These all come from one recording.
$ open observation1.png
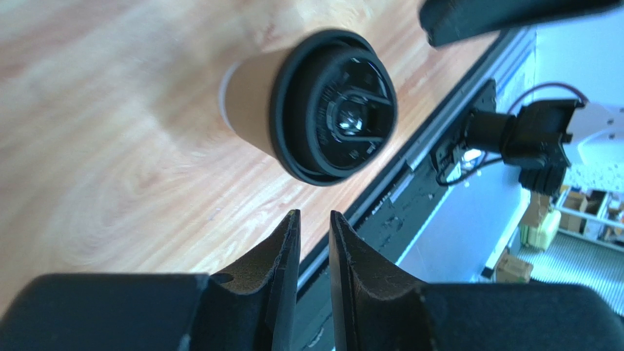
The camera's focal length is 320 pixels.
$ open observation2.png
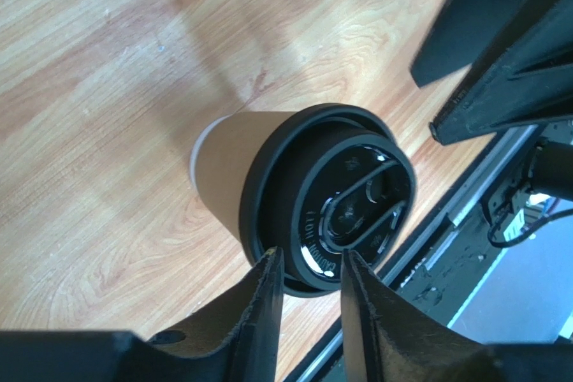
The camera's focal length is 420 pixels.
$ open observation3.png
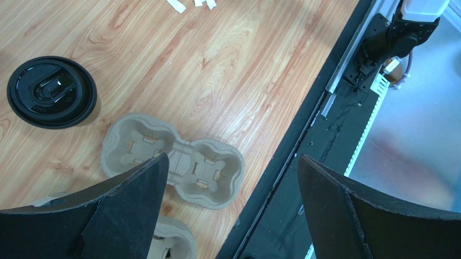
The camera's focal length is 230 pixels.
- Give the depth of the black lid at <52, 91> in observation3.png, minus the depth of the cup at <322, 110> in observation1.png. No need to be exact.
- 4 inches
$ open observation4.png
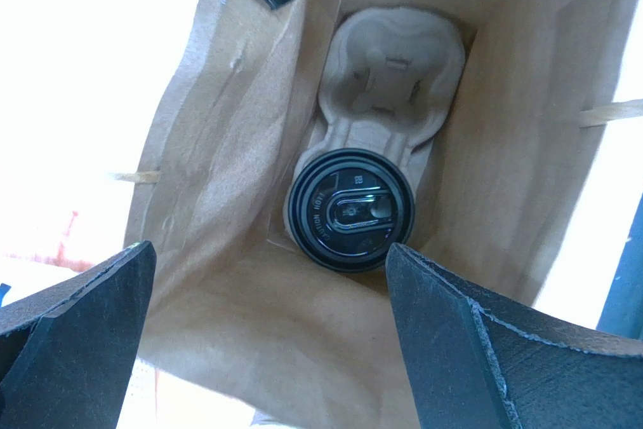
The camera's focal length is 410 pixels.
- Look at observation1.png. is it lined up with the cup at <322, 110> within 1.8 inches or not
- Yes
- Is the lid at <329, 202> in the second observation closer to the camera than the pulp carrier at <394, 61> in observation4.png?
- Yes
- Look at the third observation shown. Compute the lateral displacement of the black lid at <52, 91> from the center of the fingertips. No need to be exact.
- 8 inches to the left
